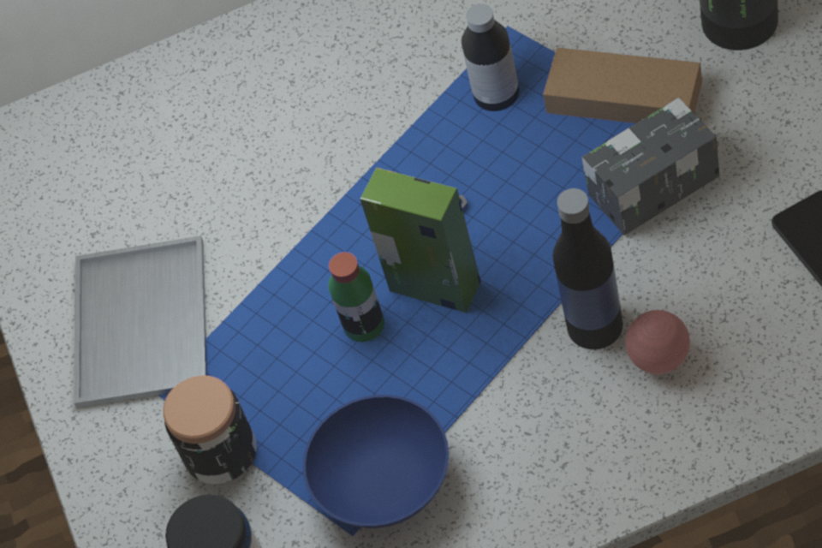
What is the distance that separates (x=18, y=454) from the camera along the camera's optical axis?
3.426m

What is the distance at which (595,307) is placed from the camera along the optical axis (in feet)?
7.249

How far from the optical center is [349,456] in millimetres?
2243

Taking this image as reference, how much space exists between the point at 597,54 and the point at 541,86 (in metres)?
0.077

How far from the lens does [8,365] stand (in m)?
3.524

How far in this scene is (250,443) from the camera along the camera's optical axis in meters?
2.246

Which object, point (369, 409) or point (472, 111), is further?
point (472, 111)

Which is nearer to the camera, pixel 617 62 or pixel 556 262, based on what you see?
pixel 556 262

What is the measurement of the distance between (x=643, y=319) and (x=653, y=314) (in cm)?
1.2

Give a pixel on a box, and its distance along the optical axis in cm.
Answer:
[617,85], 241.5 cm

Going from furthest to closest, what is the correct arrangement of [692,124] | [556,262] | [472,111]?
[472,111], [692,124], [556,262]

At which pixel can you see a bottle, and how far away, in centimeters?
(489, 60), 239.3 centimeters

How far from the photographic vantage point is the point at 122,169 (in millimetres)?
2517

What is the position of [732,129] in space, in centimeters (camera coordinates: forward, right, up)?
(240.3, 35.8, 16.1)

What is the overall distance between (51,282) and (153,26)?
1.167ft

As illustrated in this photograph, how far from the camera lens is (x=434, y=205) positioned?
2.191 metres

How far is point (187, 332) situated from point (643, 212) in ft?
1.689

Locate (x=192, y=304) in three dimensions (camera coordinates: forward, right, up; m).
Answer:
(2.388, -0.242, -0.034)

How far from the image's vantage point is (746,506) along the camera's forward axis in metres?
3.167
